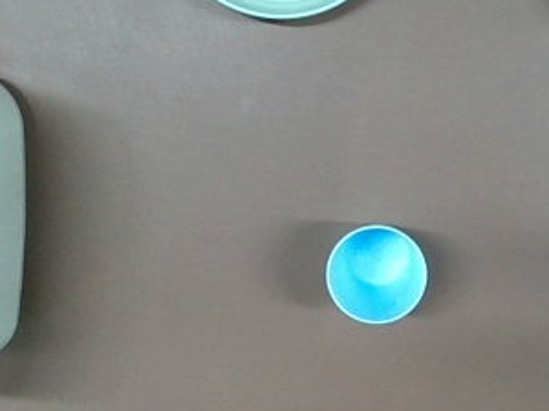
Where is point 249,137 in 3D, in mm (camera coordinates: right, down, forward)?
(-20, -57, 623)

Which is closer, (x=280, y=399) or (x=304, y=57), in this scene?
(x=304, y=57)

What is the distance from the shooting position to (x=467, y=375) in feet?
2.042

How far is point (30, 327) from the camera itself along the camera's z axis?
669 millimetres

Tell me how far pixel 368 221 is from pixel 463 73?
0.491ft

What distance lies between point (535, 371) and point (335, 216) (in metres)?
0.230

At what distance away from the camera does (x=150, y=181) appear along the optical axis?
25.14 inches

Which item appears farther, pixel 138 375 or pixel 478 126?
pixel 138 375

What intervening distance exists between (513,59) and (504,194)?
0.114m

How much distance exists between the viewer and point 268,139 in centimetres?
62.1

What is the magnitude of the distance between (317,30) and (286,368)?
0.982ft

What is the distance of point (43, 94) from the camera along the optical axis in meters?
0.641

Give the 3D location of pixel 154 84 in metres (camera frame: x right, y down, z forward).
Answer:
(-0.100, -0.102, 0.628)

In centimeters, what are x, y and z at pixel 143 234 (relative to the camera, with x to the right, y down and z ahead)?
(-11.4, 2.7, 64.5)

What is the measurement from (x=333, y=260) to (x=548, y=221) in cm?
19.1

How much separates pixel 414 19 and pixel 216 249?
10.26 inches

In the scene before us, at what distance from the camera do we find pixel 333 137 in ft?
2.013

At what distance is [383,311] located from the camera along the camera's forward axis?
0.574m

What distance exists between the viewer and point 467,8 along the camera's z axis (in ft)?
1.922

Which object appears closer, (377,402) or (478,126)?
(478,126)

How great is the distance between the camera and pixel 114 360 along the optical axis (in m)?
0.664
